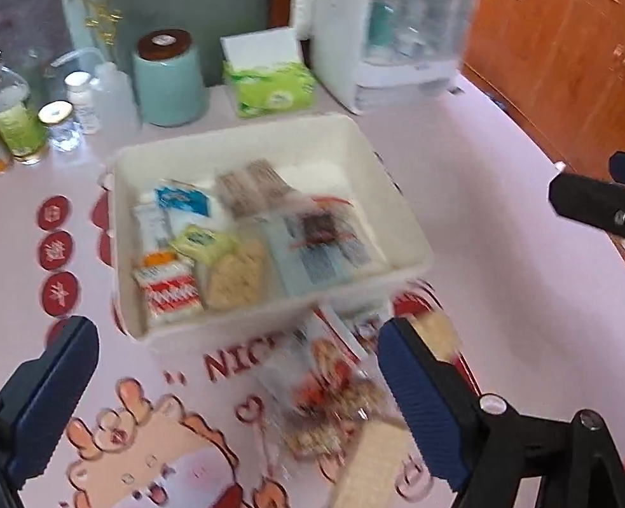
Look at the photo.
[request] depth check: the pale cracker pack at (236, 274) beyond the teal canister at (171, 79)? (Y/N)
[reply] N
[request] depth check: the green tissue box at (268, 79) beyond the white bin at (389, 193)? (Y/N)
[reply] Y
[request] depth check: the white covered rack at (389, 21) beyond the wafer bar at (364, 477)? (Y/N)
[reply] Y
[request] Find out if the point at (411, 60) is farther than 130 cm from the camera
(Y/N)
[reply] N
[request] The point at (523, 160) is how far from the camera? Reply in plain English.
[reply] From where the picture was taken, the point at (523, 160) is about 63.7 cm away.
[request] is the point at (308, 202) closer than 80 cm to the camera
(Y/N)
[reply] Y
